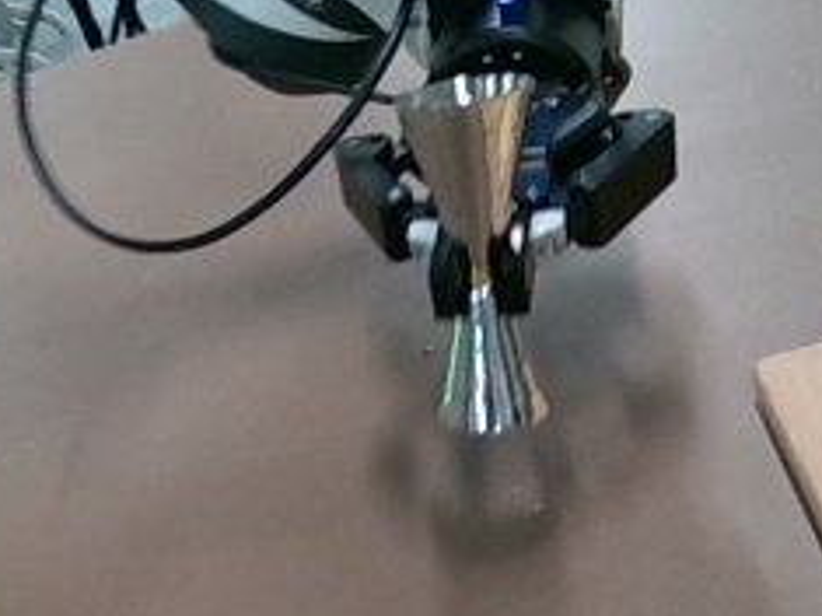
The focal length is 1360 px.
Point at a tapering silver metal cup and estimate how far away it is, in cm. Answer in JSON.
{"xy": [463, 120], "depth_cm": 42.5}
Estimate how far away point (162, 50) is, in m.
1.40
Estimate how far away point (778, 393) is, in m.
0.50
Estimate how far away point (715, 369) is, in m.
0.56
